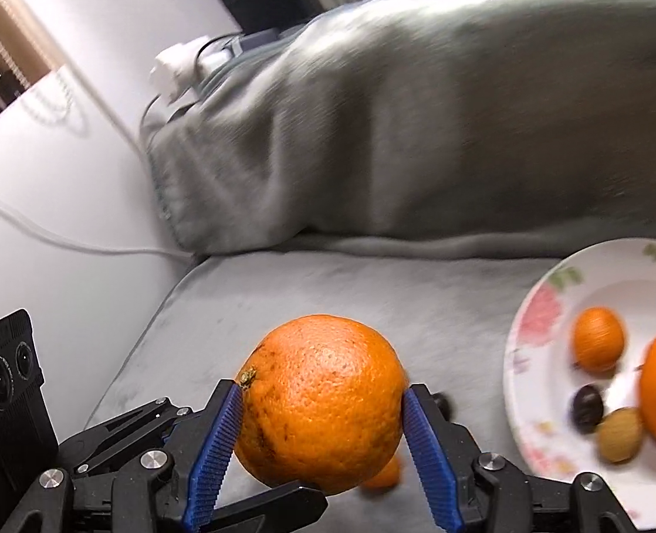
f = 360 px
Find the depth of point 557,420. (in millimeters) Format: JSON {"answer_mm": 152}
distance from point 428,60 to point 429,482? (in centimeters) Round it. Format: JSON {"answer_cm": 21}
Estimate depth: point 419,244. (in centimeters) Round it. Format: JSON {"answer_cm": 32}
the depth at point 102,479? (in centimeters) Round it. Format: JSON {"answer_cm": 6}
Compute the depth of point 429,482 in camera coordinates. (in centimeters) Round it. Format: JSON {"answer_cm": 8}
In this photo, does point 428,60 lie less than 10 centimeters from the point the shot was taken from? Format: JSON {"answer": false}
